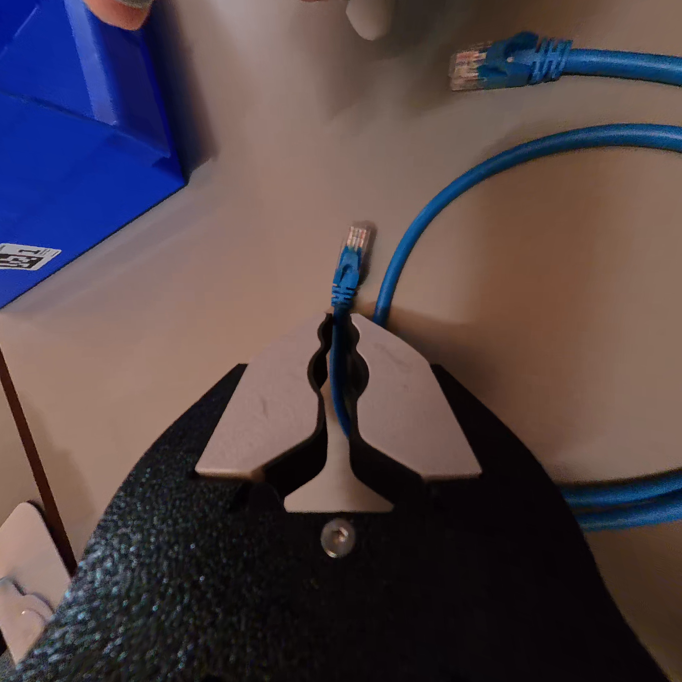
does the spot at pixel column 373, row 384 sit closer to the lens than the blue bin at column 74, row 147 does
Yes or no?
Yes.
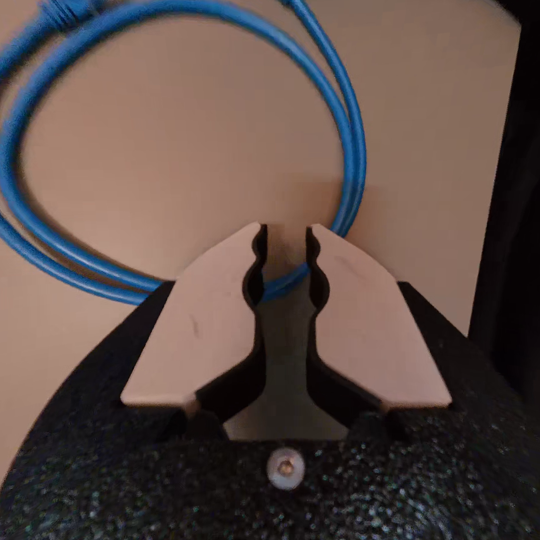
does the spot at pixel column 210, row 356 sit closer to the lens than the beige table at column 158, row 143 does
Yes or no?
Yes.
